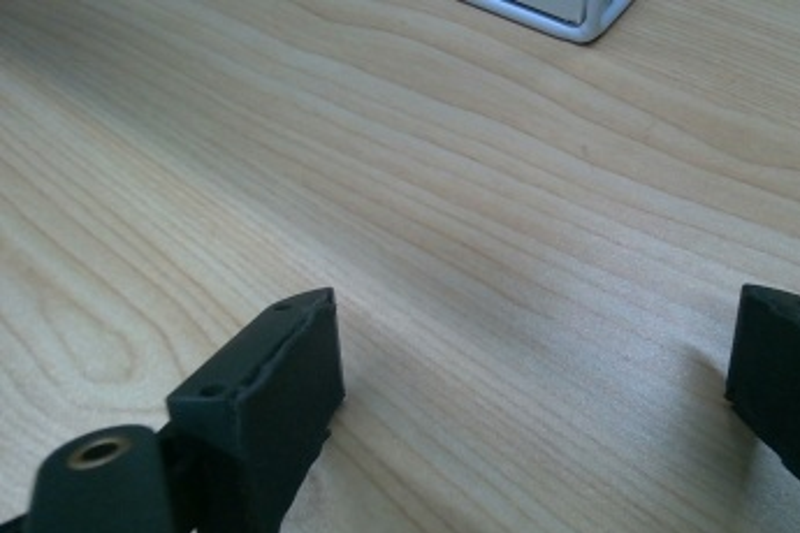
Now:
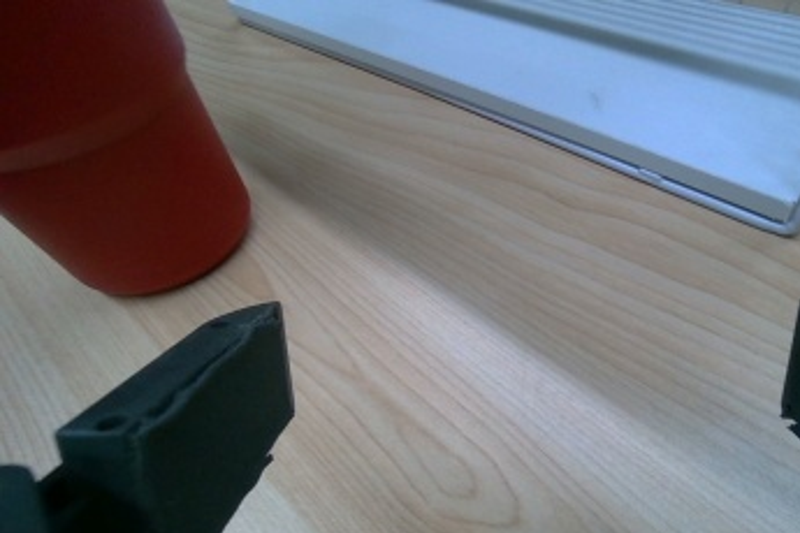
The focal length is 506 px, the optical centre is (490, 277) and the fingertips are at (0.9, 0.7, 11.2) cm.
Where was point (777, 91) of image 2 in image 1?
out of view
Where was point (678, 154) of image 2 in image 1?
out of view
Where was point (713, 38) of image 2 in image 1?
out of view
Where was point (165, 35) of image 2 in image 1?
out of view
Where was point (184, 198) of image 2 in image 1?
out of view
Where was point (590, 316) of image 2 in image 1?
[325, 149]
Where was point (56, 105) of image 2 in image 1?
out of view
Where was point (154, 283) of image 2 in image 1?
out of view
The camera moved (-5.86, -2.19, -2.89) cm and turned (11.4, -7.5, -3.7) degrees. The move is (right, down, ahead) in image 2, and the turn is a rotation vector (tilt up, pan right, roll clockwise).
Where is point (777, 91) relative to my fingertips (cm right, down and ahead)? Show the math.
Same point in image 1: out of view, so can't triangulate
Depth by eye: about 22.6 cm
Right of the camera: about 13.0 cm
Down from the camera: about -8.4 cm
From the fingertips = (right, down, depth) - fingertips = (13.0, -8.4, 22.6) - (0.9, 0.7, 11.2) = (12.1, -9.1, 11.4) cm
If I closed now, would that point be between the fingertips? no
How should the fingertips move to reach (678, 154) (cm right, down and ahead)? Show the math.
Same point in image 1: out of view, so can't triangulate
Depth by eye: about 20.2 cm
Right of the camera = (x - centre x) * depth / focal length = (678 - 490) * 20.2 / 506 = 7.5 cm
Down from the camera = (y - centre y) * depth / focal length = (154 - 277) * 20.2 / 506 = -4.9 cm
From the fingertips = (right, down, depth) - fingertips = (7.5, -4.9, 20.2) - (0.9, 0.7, 11.2) = (6.6, -5.6, 9.0) cm
If I closed now, would that point be between the fingertips? no
